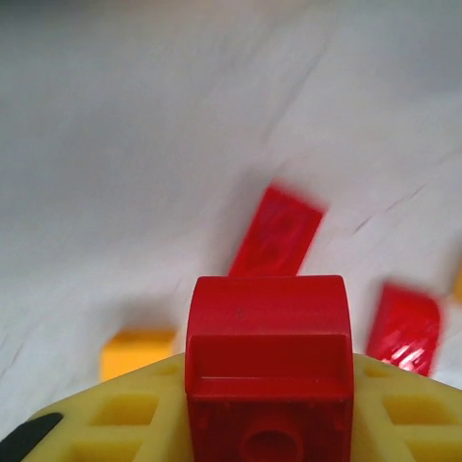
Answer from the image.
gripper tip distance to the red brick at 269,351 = 1.1 in
